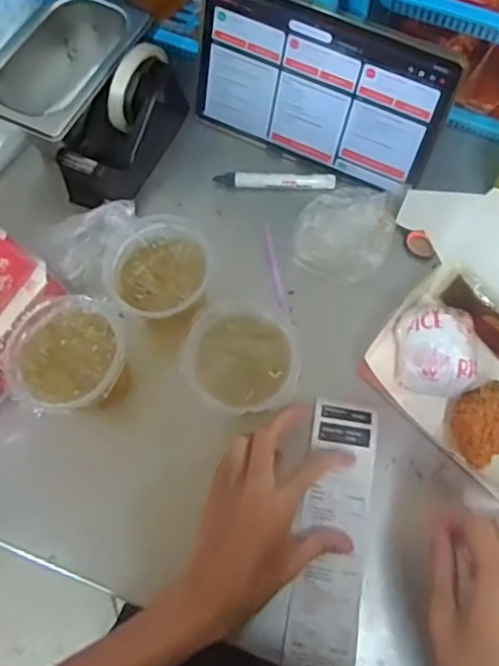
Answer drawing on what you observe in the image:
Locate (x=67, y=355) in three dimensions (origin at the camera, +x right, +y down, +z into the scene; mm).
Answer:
(-139, 14, 497)

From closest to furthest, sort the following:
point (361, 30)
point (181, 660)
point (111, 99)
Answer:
1. point (181, 660)
2. point (361, 30)
3. point (111, 99)

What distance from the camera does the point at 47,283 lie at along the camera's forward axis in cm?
55.4

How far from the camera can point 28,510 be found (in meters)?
0.599

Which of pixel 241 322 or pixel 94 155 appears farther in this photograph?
pixel 94 155

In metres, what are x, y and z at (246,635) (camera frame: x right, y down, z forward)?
(0.000, 0.228, 0.514)

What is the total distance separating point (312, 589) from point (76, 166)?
41.3 cm

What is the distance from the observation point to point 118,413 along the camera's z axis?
0.633 meters

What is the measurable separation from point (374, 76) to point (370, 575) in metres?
0.433

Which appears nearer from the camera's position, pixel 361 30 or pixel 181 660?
pixel 181 660

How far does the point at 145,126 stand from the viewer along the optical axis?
1.948 ft

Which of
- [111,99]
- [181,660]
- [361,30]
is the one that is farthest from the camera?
[111,99]

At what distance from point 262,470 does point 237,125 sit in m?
0.361

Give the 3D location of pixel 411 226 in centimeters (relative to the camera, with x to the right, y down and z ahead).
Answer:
(14.7, -9.8, 53.8)

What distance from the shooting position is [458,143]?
2.259ft

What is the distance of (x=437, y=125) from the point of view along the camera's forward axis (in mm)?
541

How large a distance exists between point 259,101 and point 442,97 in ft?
0.617

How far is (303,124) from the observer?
60.8cm

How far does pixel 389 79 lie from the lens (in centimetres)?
53.2

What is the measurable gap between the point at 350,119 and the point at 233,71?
0.131 meters

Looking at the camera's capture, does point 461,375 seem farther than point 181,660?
Yes

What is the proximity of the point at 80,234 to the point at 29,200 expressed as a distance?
0.627 ft

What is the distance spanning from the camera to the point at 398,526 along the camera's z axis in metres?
0.546
